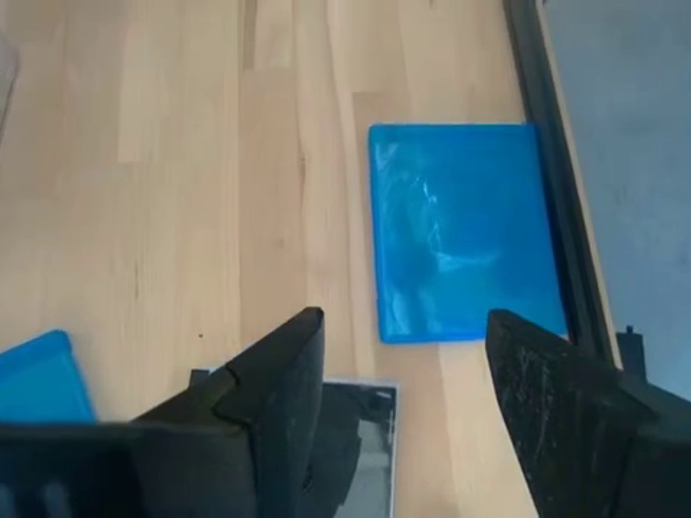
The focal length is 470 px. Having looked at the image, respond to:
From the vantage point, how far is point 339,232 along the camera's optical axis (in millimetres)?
359

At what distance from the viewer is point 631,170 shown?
1.33 meters

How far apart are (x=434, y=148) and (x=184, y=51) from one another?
225mm

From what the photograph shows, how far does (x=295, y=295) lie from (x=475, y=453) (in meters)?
0.17

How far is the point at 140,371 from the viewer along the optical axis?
32.8 centimetres

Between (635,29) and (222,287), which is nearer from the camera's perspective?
(222,287)

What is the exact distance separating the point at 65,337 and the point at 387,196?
0.25m

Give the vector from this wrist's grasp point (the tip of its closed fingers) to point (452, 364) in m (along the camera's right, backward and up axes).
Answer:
(0.063, -0.226, -0.057)

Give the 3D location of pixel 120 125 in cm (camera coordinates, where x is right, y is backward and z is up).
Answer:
(-17.9, -37.7, 10.6)

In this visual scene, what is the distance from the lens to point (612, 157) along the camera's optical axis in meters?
1.34

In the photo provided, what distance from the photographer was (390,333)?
333mm

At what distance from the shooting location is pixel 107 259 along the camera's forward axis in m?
0.35

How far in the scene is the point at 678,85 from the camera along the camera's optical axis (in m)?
1.42

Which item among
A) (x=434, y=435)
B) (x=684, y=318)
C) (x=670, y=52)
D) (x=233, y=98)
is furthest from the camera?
(x=670, y=52)

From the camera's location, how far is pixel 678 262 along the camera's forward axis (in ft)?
4.14

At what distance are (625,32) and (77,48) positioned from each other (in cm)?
164.4

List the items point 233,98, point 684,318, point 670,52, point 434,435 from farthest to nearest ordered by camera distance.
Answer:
point 670,52
point 684,318
point 233,98
point 434,435

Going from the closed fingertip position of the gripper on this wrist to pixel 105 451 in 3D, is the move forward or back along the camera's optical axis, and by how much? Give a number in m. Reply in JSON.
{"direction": "back", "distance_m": 0.073}

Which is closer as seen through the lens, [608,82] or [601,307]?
[601,307]

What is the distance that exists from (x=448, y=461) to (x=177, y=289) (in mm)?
227

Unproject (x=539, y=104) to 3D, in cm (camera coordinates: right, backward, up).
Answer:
(16.0, -38.0, 12.8)

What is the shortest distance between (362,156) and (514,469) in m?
0.26

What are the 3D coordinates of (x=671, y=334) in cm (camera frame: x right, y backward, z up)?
(87.0, -120.8, -20.2)

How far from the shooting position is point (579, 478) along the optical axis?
0.222 feet

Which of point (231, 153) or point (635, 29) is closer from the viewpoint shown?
point (231, 153)

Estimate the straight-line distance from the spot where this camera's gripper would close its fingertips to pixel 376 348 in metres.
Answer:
0.23

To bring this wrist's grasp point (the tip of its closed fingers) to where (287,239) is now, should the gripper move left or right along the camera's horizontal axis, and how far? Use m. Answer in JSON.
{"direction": "left", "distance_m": 0.058}
